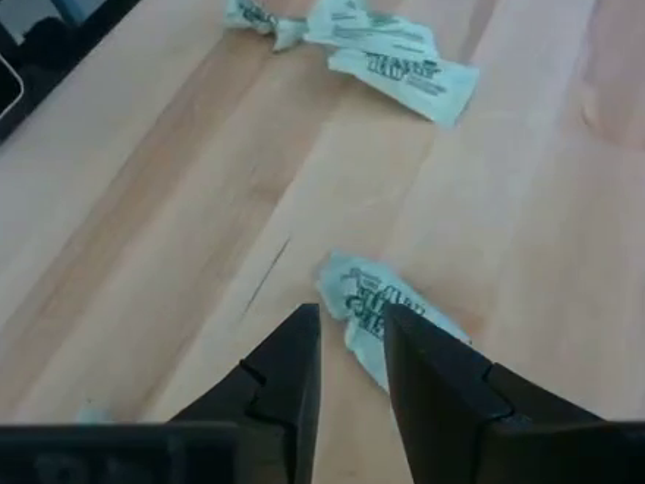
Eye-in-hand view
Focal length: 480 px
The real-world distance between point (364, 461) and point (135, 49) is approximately 22.8 centimeters.
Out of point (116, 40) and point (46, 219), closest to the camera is point (46, 219).
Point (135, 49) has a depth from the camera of 25.1 centimeters.
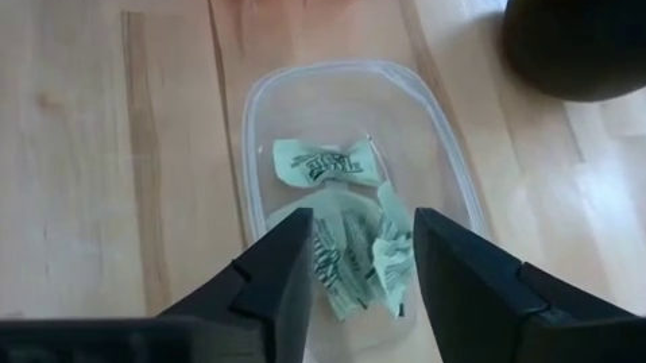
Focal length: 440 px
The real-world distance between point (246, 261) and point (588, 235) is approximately 26.8 centimeters.
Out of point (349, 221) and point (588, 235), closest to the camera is point (349, 221).
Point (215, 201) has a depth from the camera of 20.8 centimeters.
